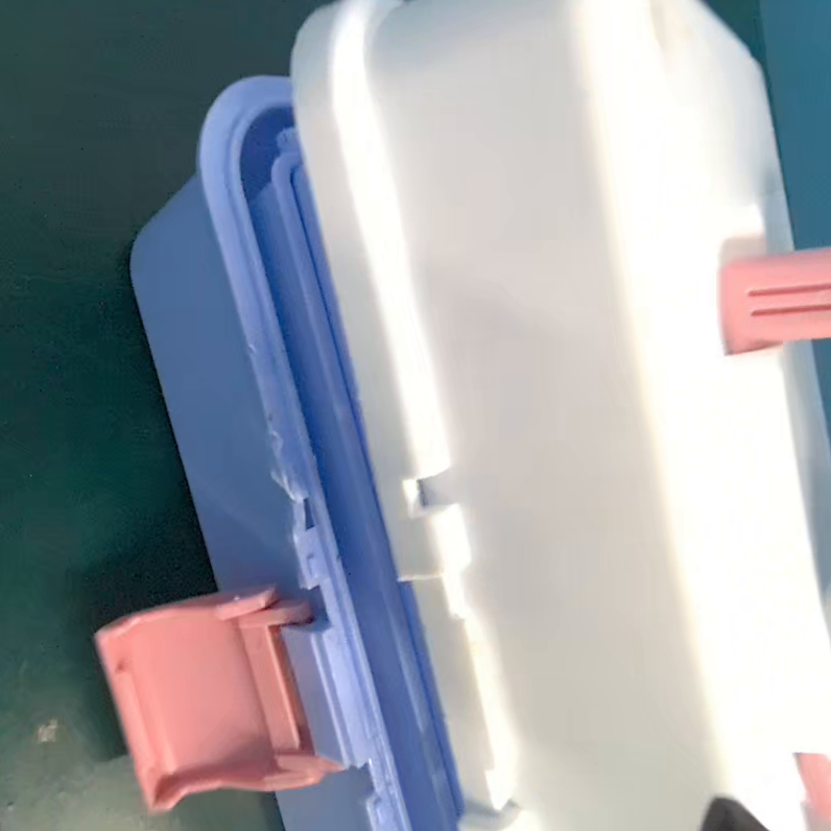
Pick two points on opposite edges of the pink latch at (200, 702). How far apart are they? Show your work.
True span: about 4.5 cm
Edge pixels: (119, 720), (294, 683)
Span in the image = sqrt((294 - 119)^2 + (720 - 683)^2) = 179 px
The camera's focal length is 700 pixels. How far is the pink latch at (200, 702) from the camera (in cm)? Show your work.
Distance = focal length * true span / span in the image = 700 * 4.5 / 179 = 17.6 cm
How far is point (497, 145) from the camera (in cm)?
12.4
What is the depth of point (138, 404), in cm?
20.8
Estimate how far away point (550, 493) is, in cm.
13.3
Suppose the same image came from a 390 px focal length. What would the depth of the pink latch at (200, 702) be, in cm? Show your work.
Distance = focal length * true span / span in the image = 390 * 4.5 / 179 = 9.8 cm
